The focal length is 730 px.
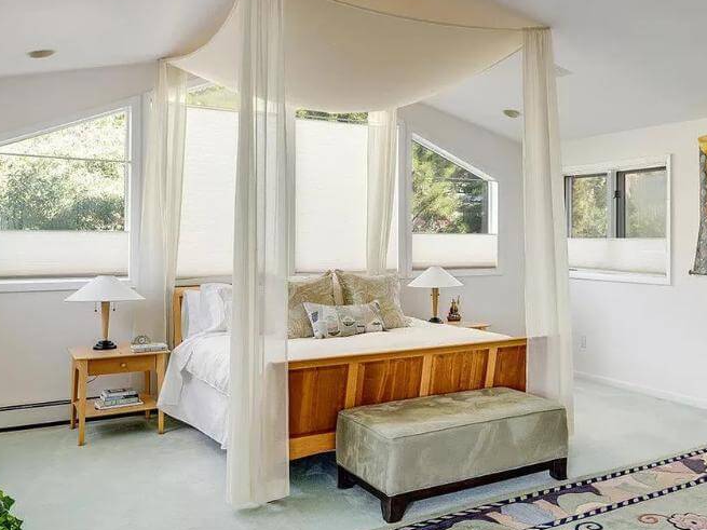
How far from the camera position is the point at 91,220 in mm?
5544

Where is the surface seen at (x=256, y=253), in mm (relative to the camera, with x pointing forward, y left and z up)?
(3533, 447, 53)

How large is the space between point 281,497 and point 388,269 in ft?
10.4

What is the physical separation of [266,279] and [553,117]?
195cm

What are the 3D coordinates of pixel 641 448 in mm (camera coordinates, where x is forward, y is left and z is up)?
(4404, -1834, -1169)

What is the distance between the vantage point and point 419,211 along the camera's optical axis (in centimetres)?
670

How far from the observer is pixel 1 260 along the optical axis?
530 cm

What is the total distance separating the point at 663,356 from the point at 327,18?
3930mm

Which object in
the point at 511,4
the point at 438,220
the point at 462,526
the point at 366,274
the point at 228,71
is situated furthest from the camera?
the point at 438,220

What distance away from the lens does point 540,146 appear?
166 inches

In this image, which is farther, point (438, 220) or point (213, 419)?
point (438, 220)

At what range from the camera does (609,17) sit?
3.93 meters

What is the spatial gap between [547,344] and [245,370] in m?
1.80

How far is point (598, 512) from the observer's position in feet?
11.1

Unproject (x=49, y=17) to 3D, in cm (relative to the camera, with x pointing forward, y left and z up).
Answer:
(384, 147, 121)

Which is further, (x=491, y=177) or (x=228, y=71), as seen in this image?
(x=491, y=177)

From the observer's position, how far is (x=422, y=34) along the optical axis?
158 inches

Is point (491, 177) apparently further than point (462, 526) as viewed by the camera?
Yes

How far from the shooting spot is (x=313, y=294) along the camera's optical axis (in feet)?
17.4

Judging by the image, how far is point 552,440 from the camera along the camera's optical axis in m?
3.82

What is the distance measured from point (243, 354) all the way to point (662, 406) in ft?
11.9

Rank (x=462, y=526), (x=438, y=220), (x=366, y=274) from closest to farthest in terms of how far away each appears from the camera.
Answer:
1. (x=462, y=526)
2. (x=366, y=274)
3. (x=438, y=220)

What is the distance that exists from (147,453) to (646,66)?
4.00 m
